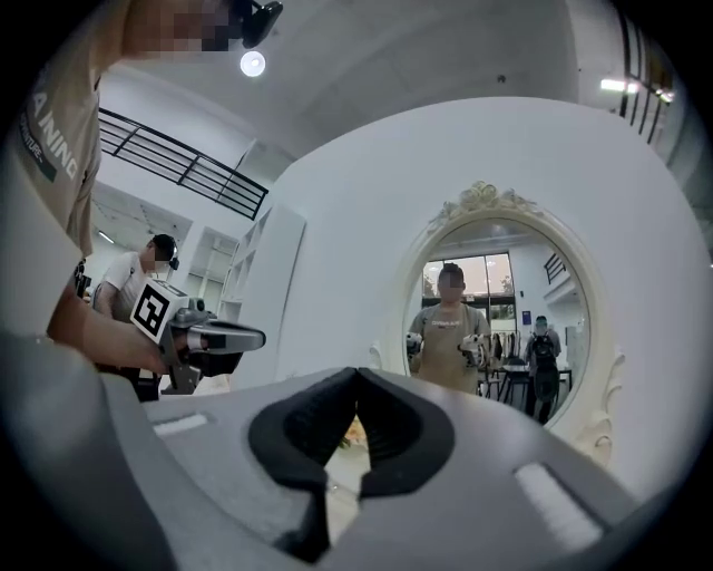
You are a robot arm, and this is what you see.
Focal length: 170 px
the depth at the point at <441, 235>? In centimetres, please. about 44.8 cm
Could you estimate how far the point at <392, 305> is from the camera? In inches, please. about 19.0 in
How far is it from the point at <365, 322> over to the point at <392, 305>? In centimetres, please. about 12.8 cm
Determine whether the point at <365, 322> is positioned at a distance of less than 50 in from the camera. yes
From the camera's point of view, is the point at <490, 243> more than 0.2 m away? yes
